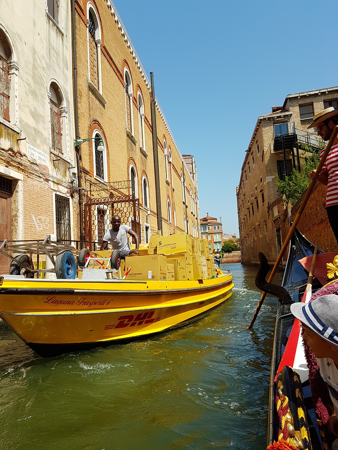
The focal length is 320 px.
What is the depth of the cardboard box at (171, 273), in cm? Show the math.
Edge pixels: (170, 263), (170, 280)
Actual size ≈ 32.8 cm
Size in the image = 280 - 263 = 17 px
Distance from the camera = focal length · actual size / size in the image = 320 · 32.8 / 17 = 617.4 cm
